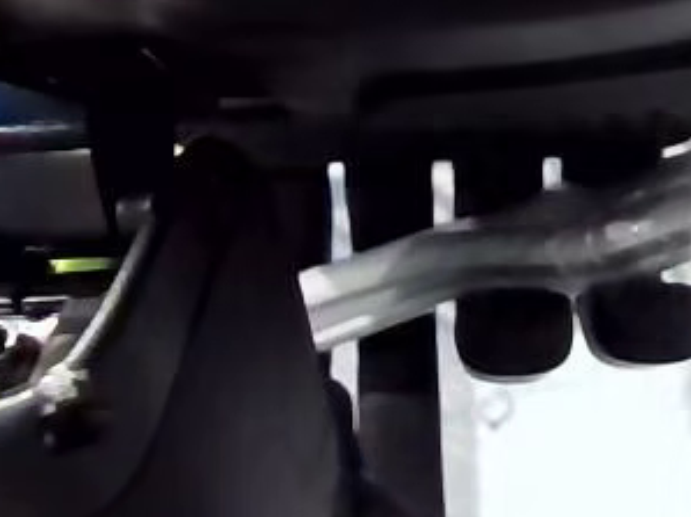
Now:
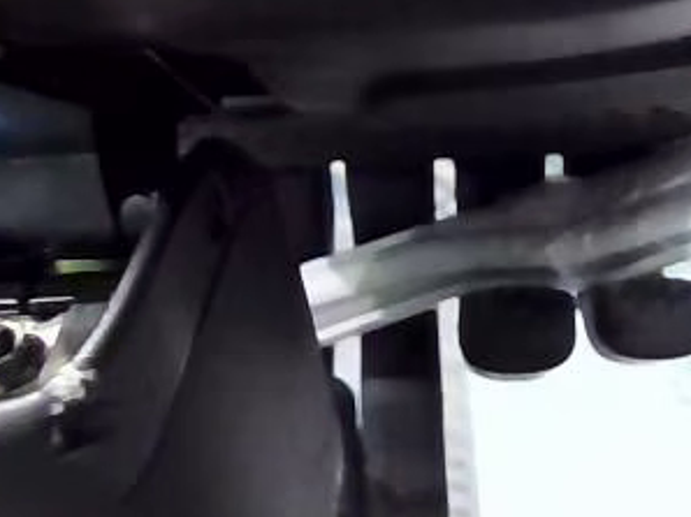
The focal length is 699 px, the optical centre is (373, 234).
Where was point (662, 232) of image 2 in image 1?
moved
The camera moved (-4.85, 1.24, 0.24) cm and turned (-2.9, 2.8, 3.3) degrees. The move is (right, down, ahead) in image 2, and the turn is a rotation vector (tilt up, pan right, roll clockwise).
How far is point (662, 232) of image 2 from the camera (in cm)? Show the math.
Match in image 1: it moved, so can't triangulate
Depth by eye ≈ 9.9 cm
